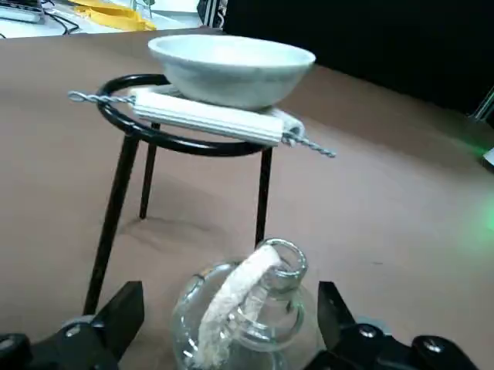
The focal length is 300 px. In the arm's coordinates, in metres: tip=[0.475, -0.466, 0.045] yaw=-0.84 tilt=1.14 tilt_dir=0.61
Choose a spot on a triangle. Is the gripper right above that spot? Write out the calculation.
Triangle: pixel (208, 116)
Spot straight below the gripper: (232, 286)
Gap right in the image ≈ -0.027 m
Gap up in the image ≈ 0.003 m
Image right, in the arm's axes = (cos(yaw), sin(yaw)) = (cos(-0.84), sin(-0.84)) = (0.667, -0.745)
Image up, in the arm's axes = (-sin(yaw), cos(yaw)) = (0.745, 0.667)
Move = gap right × image right + gap up × image up = -0.027 × (0.667, -0.745) + 0.003 × (0.745, 0.667) = (-0.016, 0.022) m
Goal = tip + move = (0.475, -0.466) + (-0.016, 0.022) = (0.459, -0.444) m
Distance to move = √((-0.016)² + 0.022²) = 0.027 m
Lined up (within 0.02 m)? 0.027 ≥ 0.02, so no
